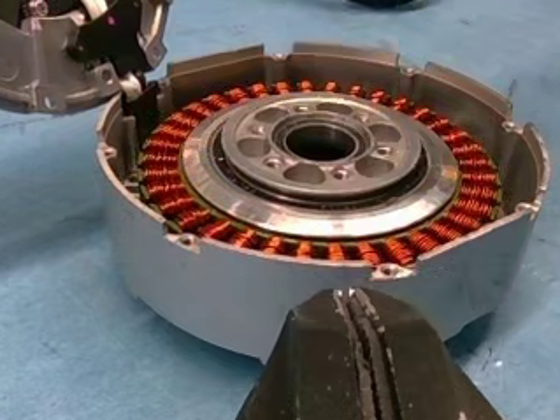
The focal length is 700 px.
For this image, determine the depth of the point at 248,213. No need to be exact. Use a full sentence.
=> The point at 248,213 appears at a camera distance of 0.13 metres.
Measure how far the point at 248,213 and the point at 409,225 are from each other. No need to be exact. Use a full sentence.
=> The distance from the point at 248,213 to the point at 409,225 is 0.03 metres.
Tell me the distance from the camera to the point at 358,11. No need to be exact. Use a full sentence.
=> By my estimate, the point at 358,11 is 0.32 metres from the camera.
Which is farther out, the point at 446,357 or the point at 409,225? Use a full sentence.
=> Between the point at 446,357 and the point at 409,225, the greater distance from the camera belongs to the point at 409,225.
